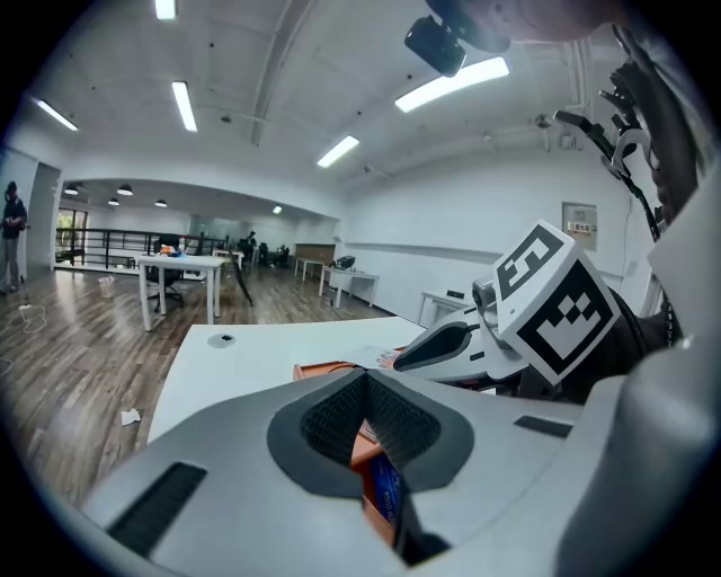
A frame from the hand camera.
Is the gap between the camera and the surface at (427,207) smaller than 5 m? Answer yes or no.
Yes.
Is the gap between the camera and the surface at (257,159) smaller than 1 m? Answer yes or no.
No.
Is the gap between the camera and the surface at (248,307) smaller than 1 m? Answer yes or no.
No.
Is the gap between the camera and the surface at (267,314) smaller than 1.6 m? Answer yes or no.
No.
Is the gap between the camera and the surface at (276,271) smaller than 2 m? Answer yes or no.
No.
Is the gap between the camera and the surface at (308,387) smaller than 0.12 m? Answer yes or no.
Yes.
